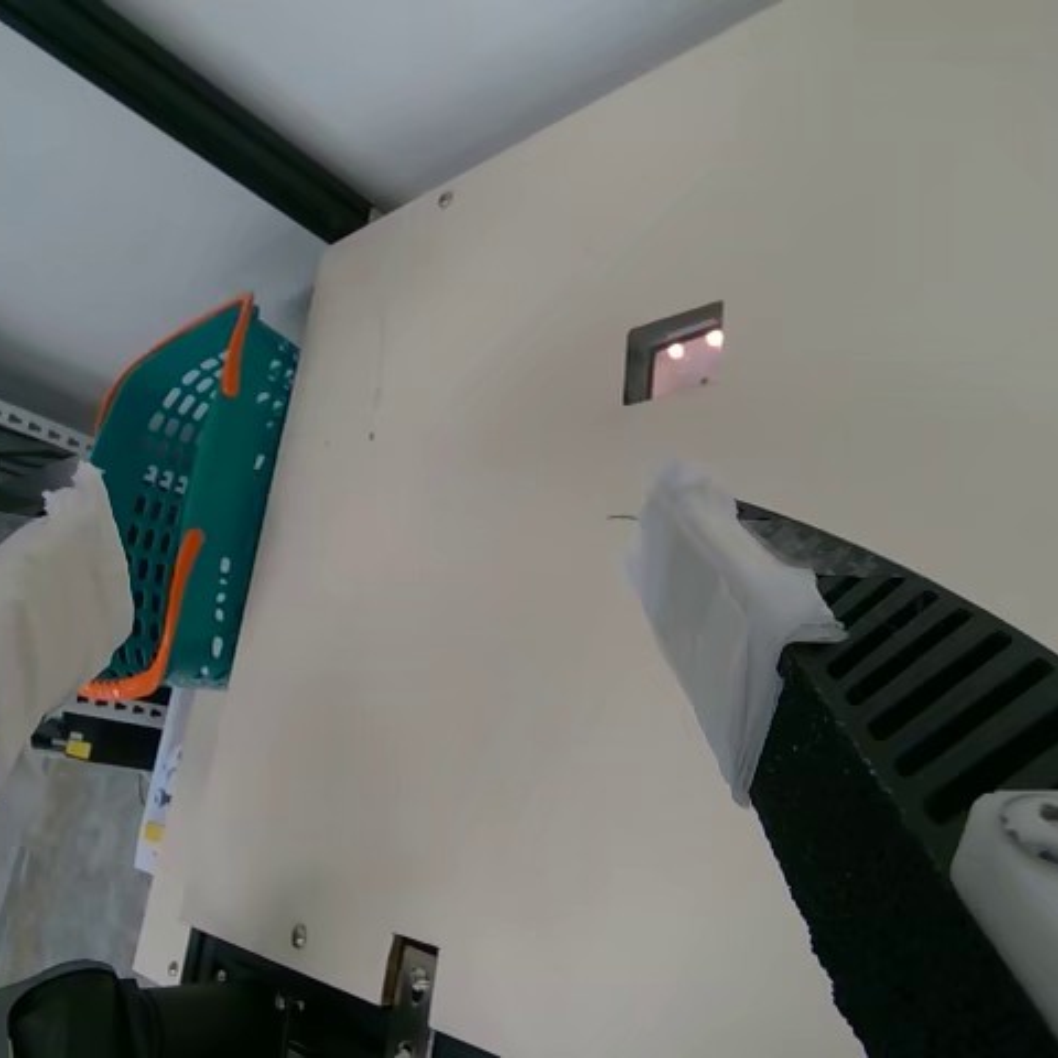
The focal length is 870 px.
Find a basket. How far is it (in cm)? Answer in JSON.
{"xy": [199, 497], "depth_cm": 71.5}
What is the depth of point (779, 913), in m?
0.359
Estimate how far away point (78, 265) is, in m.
1.003
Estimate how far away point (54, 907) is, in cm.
236.1
